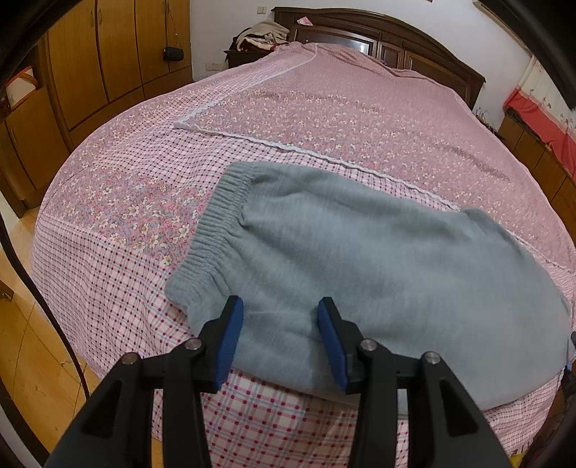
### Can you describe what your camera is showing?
A grey cloth lies spread out on a bed with a red and white patterned cover, with a dark wooden headboard behind it and two pairs of dark gripper fingers with blue tips in front.

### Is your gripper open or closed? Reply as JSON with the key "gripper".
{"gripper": "open"}

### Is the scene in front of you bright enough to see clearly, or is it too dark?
It is bright enough to see clearly.

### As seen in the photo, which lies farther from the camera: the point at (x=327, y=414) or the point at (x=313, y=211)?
The point at (x=313, y=211)

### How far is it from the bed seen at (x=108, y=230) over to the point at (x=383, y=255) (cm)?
22.4 centimeters

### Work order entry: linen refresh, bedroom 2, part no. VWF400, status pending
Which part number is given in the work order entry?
VWF400

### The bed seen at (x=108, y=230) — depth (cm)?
15.4 centimeters

